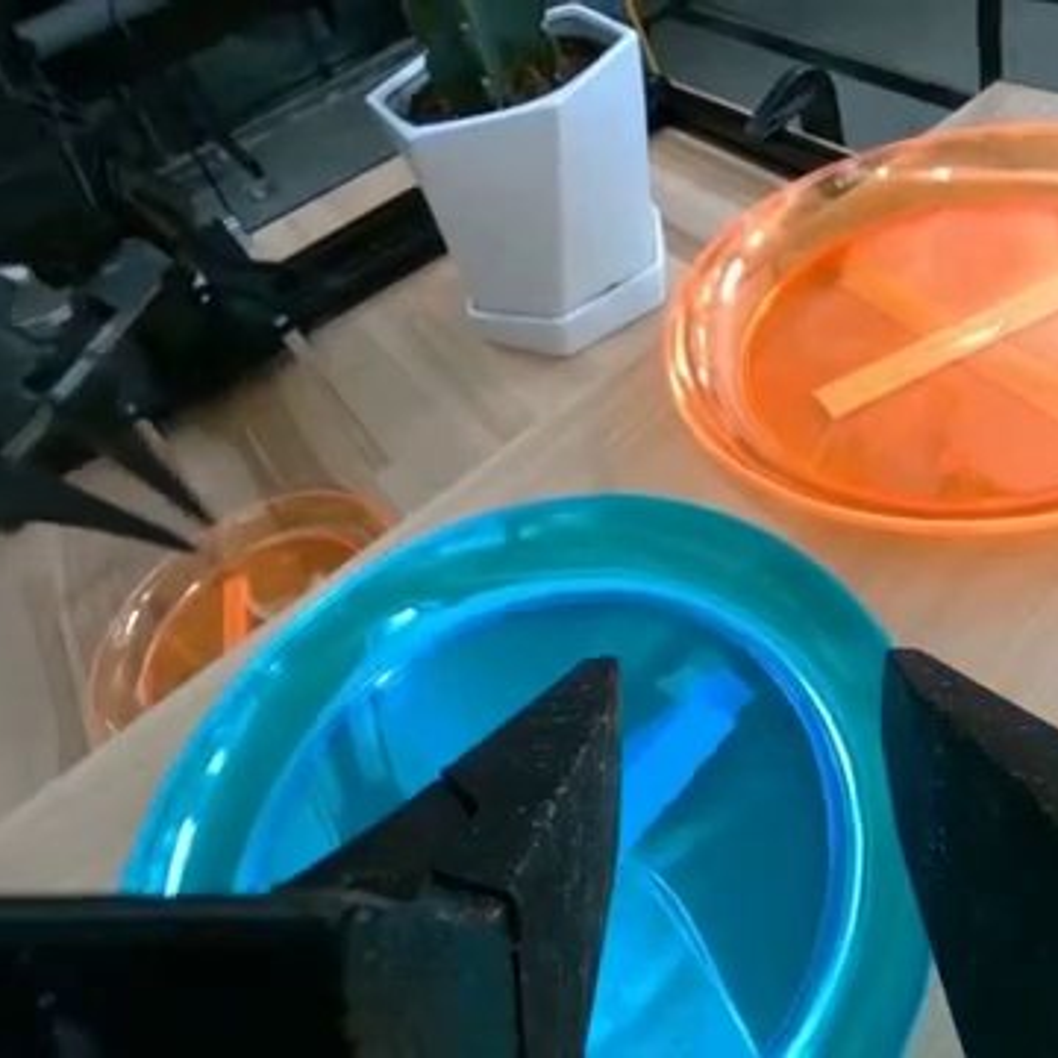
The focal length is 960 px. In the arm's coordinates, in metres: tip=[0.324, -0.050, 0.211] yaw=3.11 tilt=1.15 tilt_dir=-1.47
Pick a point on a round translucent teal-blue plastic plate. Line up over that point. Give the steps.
Round translucent teal-blue plastic plate: at (768, 950)
Spot straight below the gripper: (836, 886)
Gap right in the picture ≈ -0.013 m
Gap up in the picture ≈ -0.006 m
Picture right, in the arm's axes = (cos(yaw), sin(yaw)) = (cos(3.11), sin(3.11)) = (-1.000, 0.032)
Picture up, in the arm's axes = (-sin(yaw), cos(yaw)) = (-0.032, -1.000)
Move = gap right * picture right + gap up * picture up = -0.013 * (-1.000, 0.032) + (-0.006) * (-0.032, -1.000) = (0.013, 0.006) m
New position = tip + move = (0.324, -0.050) + (0.013, 0.006) = (0.337, -0.044) m
Distance to move = sqrt(0.013^2 + 0.006^2) = 0.014 m
Lined up before moving (within 0.02 m)? 0.014 < 0.02, so yes
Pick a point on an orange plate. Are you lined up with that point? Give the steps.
Orange plate: at (1003, 324)
Spot straight below the gripper: (836, 886)
Gap right in the picture ≈ 0.057 m
Gap up in the picture ≈ 0.145 m
Picture right, in the arm's axes = (cos(yaw), sin(yaw)) = (cos(3.11), sin(3.11)) = (-1.000, 0.032)
Picture up, in the arm's axes = (-sin(yaw), cos(yaw)) = (-0.032, -1.000)
Move = gap right * picture right + gap up * picture up = 0.057 * (-1.000, 0.032) + 0.145 * (-0.032, -1.000) = (-0.062, -0.143) m
New position = tip + move = (0.324, -0.050) + (-0.062, -0.143) = (0.262, -0.193) m
Distance to move = sqrt((-0.062)^2 + (-0.143)^2) = 0.156 m
Lined up (within 0.02 m)? 0.156 >= 0.02, so no
